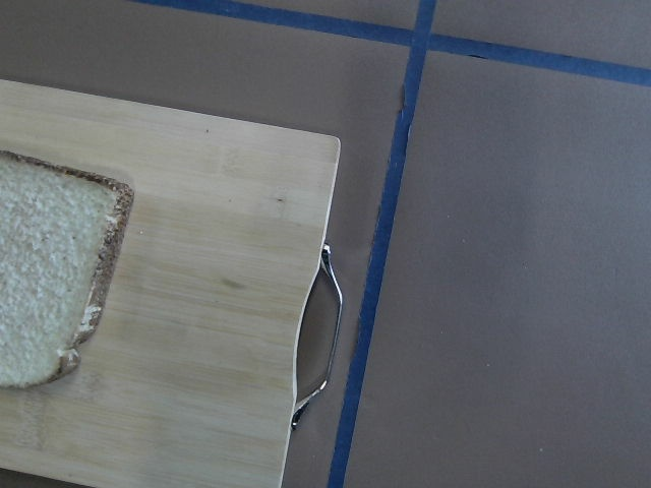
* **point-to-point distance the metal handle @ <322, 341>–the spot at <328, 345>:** 4 mm.
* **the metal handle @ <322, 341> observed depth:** 300 mm.
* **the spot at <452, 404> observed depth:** 299 mm.
